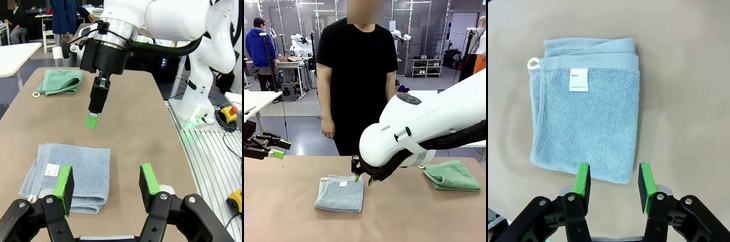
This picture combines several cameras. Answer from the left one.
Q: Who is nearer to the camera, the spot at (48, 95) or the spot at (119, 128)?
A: spot at (119, 128)
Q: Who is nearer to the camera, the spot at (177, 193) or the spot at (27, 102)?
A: spot at (177, 193)
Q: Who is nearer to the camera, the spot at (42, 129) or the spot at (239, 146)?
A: spot at (42, 129)
